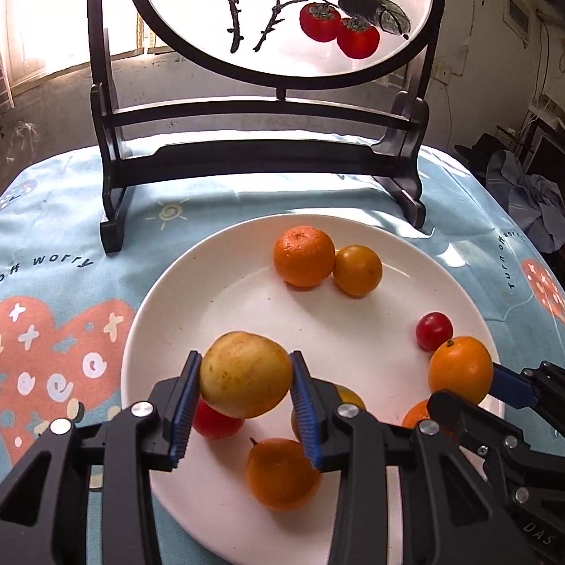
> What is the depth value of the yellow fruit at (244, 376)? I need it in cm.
About 9.7 centimetres.
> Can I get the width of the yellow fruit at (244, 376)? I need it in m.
I'd put it at 0.036 metres.
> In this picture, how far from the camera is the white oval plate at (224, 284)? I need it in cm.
20.1 centimetres, roughly.
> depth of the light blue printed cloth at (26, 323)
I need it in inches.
Around 6.6 inches.
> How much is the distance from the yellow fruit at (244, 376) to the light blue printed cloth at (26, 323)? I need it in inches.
About 7.3 inches, straight-line.
